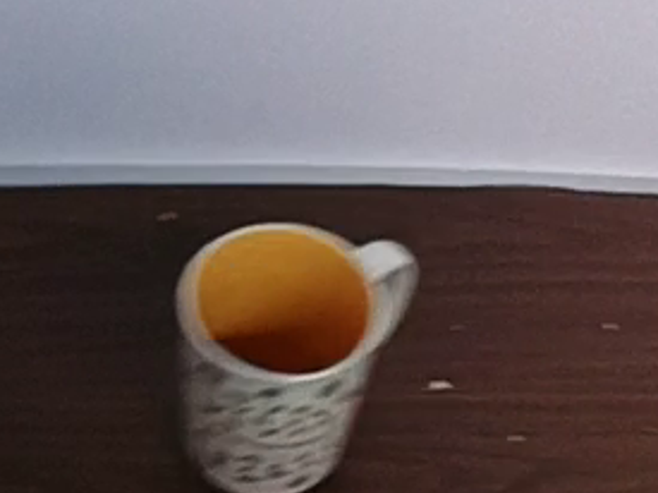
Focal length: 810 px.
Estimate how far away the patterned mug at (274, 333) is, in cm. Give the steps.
Physical size ~ 13.9 cm
Edge pixels: (209, 481), (321, 230)
Size in the image = sqrt((321 - 209)**2 + (481 - 230)**2) = 275 px
Depth = focal length * physical size / size in the image = 810 * 13.9 / 275 = 40.9 cm
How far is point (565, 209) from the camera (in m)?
0.581
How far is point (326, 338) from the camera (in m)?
0.384
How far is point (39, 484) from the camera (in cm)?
40.9
